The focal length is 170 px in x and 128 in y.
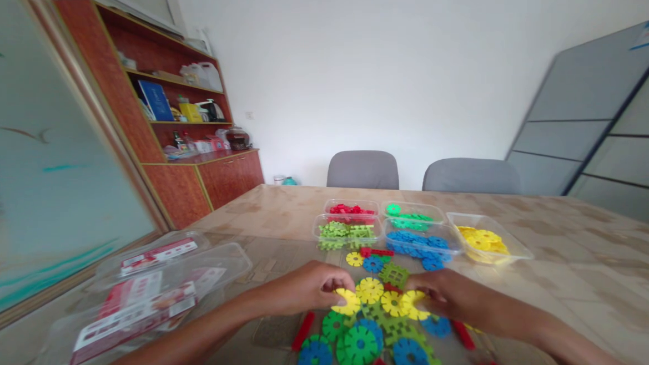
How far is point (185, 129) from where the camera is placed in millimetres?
1526

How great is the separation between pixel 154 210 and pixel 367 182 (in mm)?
1641

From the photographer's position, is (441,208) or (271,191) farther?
(271,191)

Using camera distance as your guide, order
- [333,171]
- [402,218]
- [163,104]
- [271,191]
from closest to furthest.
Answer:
[402,218] < [271,191] < [333,171] < [163,104]

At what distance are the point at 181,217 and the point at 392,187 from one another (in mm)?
1670

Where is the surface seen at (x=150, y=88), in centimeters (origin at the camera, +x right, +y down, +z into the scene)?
(-109.0, -78.8, 115.9)

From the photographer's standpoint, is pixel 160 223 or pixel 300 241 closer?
pixel 300 241

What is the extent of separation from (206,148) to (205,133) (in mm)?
198

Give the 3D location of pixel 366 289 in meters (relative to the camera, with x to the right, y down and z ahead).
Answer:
(0.073, 0.239, 0.305)

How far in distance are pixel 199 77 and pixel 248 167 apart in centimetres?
104.5

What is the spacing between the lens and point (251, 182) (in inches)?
72.97

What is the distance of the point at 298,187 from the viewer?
789mm

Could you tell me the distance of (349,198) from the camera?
66.8 centimetres

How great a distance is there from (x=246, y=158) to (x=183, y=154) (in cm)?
46.2

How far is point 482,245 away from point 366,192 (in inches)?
16.61

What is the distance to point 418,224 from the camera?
0.460m

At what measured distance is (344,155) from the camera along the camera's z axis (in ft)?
3.345

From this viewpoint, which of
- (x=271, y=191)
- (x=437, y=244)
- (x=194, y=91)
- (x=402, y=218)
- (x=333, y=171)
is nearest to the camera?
(x=437, y=244)

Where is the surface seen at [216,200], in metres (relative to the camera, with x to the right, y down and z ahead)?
(-0.821, 0.177, 1.436)

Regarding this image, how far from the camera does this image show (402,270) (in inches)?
13.49

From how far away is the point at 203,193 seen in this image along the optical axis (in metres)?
1.355

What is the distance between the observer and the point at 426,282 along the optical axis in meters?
0.232

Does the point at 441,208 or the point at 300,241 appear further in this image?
the point at 441,208
